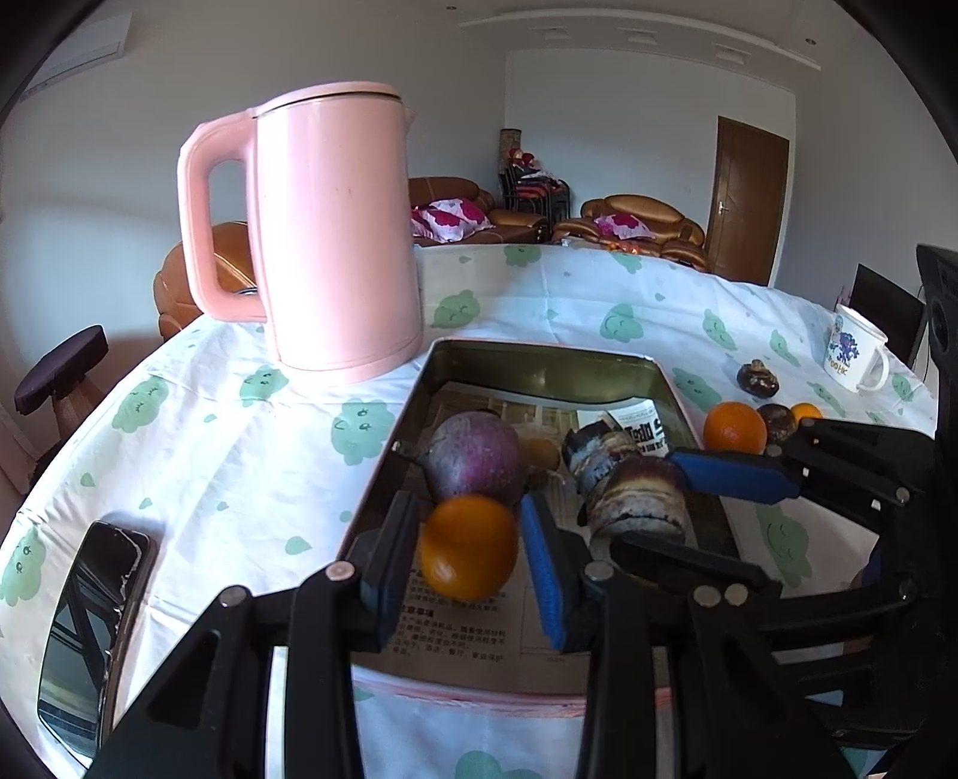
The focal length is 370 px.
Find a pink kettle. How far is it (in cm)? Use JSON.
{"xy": [334, 301], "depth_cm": 24.5}
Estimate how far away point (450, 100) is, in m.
2.757
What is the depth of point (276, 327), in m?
0.255
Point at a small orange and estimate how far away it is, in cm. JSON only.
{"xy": [470, 534], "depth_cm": 11.2}
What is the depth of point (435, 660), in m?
0.118
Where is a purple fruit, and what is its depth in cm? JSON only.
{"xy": [473, 455], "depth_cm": 15.1}
